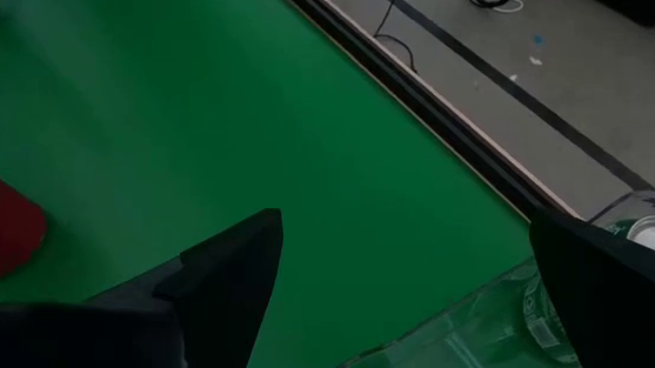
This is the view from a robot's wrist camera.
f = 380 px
**Question:** Say whether the red can at (14, 226) is left of the gripper.
[1] Yes [2] No
**Answer:** 1

**Question:** What vertical correction in the tool frame aligns the tool tip with the red can at (14, 226)?
[1] down 9 cm [2] up 9 cm
**Answer:** 1

**Question:** How much more must the gripper move forward for its fingers to be level with the red can at (14, 226)?
[1] 14 cm [2] 6 cm [3] 9 cm [4] 21 cm
**Answer:** 1

